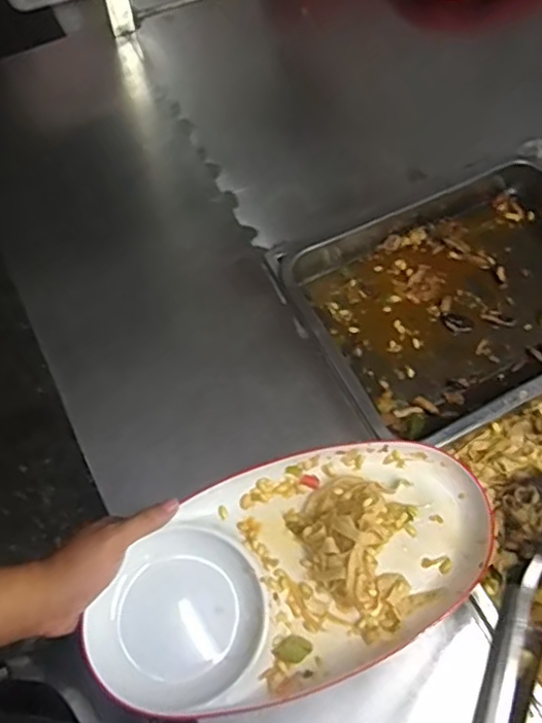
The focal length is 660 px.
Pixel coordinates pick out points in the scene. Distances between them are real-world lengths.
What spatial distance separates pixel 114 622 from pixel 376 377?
35.0cm

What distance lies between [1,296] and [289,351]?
1.129 m

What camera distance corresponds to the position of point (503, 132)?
783 millimetres

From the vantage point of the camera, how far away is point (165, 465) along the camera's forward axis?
61.2 cm

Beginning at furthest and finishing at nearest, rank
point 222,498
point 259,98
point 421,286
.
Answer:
point 259,98
point 421,286
point 222,498

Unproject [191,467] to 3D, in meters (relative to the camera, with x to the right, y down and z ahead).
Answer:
(-0.074, 0.098, 0.611)

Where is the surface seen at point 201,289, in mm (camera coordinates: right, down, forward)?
(-74, -77, 709)

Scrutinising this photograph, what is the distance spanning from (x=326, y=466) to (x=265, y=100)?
0.539 m

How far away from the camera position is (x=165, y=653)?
20.62 inches

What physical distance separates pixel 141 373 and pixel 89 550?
20.4 centimetres

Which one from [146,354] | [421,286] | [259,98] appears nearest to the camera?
[146,354]

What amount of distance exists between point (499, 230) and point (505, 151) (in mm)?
93

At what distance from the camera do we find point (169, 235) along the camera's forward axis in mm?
739

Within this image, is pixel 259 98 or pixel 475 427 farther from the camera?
pixel 259 98

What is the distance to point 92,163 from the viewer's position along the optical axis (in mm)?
766

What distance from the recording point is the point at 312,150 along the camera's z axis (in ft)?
2.715

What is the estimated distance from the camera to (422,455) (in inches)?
23.50

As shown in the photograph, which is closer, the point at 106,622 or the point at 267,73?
the point at 106,622

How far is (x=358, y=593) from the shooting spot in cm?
53.2

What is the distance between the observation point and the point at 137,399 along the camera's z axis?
0.646m

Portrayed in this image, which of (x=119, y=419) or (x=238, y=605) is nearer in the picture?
(x=238, y=605)

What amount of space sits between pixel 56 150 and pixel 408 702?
719mm

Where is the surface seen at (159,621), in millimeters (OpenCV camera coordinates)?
(-91, 213, 537)
